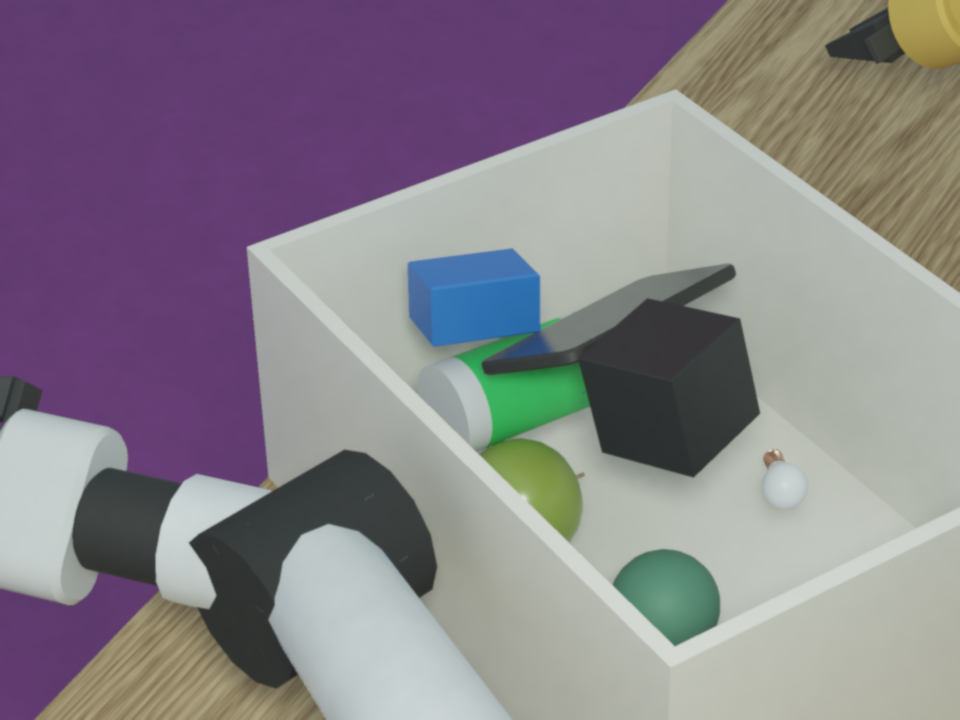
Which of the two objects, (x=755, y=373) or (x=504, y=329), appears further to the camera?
(x=755, y=373)

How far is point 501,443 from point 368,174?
205.1 centimetres

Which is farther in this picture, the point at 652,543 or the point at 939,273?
the point at 939,273

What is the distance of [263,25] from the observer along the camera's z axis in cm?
372.0

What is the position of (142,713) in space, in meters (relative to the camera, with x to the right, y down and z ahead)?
(-0.183, 0.192, 1.292)

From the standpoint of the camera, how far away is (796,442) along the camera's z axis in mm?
1459

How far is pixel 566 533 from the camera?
1.35 metres

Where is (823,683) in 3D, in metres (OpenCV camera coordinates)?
(0.166, 0.156, 1.153)

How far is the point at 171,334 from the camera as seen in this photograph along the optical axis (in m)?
3.09

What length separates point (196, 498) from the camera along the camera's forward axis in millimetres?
1194

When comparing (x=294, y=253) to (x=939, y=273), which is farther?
(x=939, y=273)

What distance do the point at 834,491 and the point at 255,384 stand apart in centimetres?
165.6

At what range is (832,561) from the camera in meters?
1.37

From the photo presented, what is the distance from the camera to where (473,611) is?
4.092 feet

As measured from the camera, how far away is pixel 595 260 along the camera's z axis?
1.50 m

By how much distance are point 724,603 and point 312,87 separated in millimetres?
2320

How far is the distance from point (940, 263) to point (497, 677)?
52.4cm
